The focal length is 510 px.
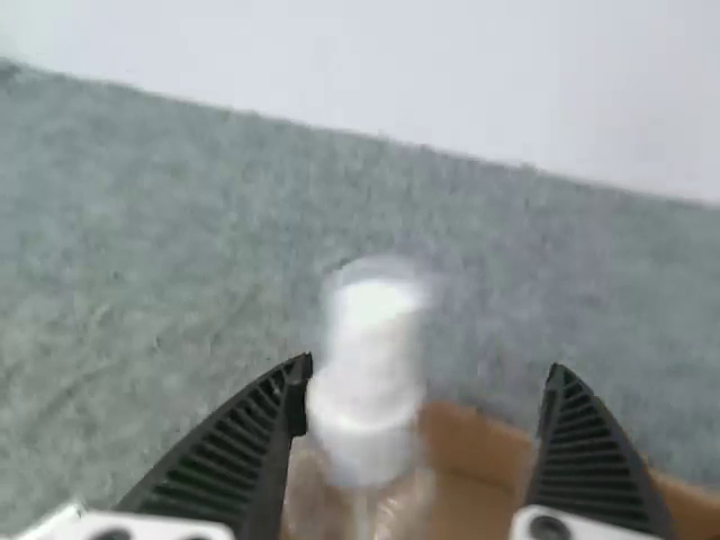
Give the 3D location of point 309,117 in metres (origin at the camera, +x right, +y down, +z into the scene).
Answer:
(-0.051, -0.131, 0.433)

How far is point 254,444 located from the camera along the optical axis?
9.9cm

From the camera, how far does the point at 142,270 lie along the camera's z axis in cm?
29.7

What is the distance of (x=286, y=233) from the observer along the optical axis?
0.326 metres

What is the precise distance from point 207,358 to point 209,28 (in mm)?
285

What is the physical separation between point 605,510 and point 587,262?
10.23 inches

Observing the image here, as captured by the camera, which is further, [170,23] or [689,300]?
[170,23]

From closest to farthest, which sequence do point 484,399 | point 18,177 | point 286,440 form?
1. point 286,440
2. point 484,399
3. point 18,177

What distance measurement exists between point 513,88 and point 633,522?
1.135 ft

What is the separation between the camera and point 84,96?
0.425 meters

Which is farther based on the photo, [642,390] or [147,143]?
[147,143]

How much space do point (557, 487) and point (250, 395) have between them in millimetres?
64

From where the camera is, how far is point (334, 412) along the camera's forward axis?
119mm

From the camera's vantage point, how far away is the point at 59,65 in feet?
1.549

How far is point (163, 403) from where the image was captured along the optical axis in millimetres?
248

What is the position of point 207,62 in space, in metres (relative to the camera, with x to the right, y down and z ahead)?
(-0.137, -0.175, 0.429)

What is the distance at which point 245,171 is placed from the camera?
0.368 metres

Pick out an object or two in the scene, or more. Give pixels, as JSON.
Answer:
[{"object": "capped clear bottle", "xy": [367, 338]}]
